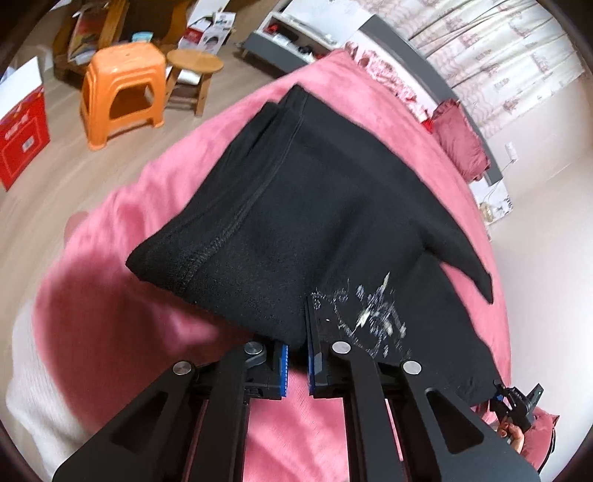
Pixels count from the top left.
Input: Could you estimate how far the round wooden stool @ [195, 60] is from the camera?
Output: 23.5 inches
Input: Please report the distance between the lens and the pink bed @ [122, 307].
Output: 4.0 inches
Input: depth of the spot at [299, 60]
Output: 45.2 inches
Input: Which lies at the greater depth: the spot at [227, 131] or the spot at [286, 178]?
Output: The spot at [227, 131]
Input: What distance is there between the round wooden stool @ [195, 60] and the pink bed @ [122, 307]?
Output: 37.0 inches
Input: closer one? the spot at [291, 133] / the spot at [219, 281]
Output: The spot at [219, 281]
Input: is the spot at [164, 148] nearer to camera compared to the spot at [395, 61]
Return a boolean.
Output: True
